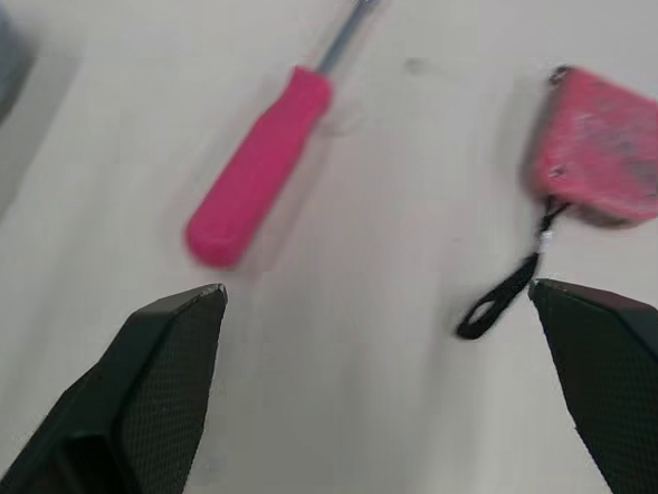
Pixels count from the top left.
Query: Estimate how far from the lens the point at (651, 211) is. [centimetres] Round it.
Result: 17 cm
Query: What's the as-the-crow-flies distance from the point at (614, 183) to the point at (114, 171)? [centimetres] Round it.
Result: 19 cm
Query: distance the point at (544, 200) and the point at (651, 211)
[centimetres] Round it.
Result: 4 cm
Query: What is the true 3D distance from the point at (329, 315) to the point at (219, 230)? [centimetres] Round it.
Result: 5 cm
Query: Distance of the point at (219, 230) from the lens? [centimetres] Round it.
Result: 15 cm
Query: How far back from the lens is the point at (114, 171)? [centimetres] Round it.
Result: 17 cm
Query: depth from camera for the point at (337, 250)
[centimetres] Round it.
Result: 17 cm
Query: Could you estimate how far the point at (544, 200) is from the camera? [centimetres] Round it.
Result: 18 cm
